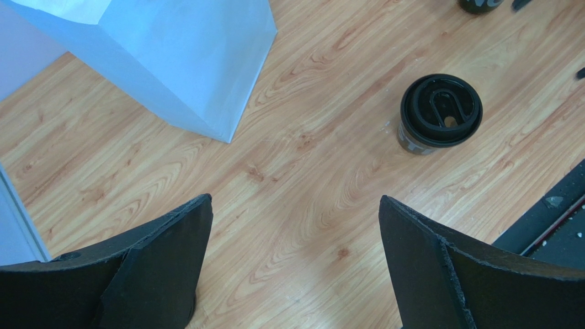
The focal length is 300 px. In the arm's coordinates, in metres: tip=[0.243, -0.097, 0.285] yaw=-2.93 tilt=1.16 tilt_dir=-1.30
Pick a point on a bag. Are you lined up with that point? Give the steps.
Bag: at (172, 55)
Where the gripper would land if lowered vertically: (324, 235)
Gap right in the picture: about -0.130 m
Gap up in the picture: about 0.155 m
Picture right, in the arm's axes = (cos(yaw), sin(yaw)) = (cos(-2.93), sin(-2.93)) = (-0.978, -0.210)
Picture up, in the arm's axes = (-sin(yaw), cos(yaw)) = (0.210, -0.978)
Move = gap right * picture right + gap up * picture up = -0.130 * (-0.978, -0.210) + 0.155 * (0.210, -0.978) = (0.160, -0.124) m
Goal = tip + move = (0.243, -0.097) + (0.160, -0.124) = (0.403, -0.221) m
Distance to move = sqrt(0.160^2 + (-0.124)^2) = 0.202 m
Lined up (within 0.02 m)? 0.202 >= 0.02, so no
